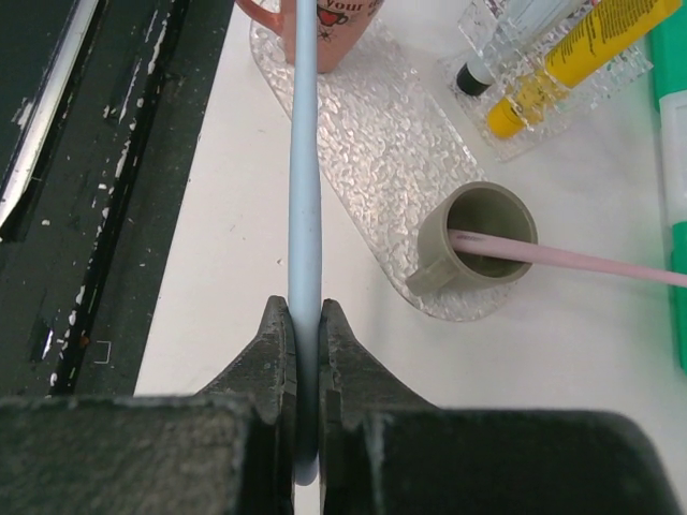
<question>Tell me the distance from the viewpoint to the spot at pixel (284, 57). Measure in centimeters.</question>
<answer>Somewhere near 34.4 cm.</answer>
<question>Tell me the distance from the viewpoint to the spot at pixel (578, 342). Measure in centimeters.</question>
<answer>Somewhere near 35.6 cm.</answer>
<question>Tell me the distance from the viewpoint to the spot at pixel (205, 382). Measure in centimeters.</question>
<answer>Somewhere near 26.8 cm.</answer>
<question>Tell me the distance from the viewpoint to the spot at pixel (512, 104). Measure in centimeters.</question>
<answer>Somewhere near 33.5 cm.</answer>
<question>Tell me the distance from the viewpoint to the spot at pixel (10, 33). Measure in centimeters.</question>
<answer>Somewhere near 28.2 cm.</answer>
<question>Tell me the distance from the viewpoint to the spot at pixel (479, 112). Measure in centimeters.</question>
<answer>Somewhere near 38.6 cm.</answer>
